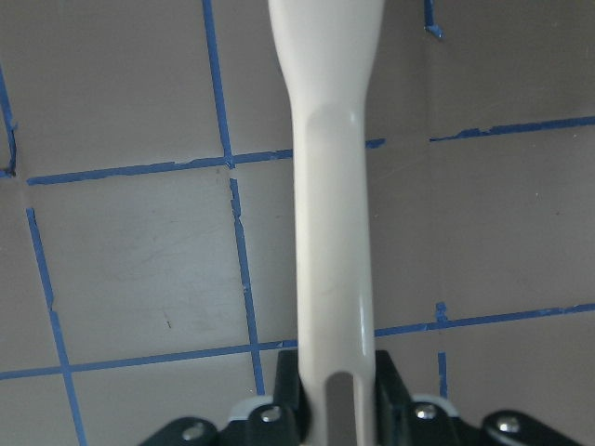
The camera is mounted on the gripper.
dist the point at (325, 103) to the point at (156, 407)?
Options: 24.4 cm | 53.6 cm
53.6 cm
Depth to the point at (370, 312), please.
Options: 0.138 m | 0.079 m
0.138 m
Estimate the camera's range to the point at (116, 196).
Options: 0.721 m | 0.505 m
0.505 m
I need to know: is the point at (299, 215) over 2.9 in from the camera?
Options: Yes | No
Yes
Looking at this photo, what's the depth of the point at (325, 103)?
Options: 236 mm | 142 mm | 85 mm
142 mm
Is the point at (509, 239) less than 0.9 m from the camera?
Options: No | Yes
Yes
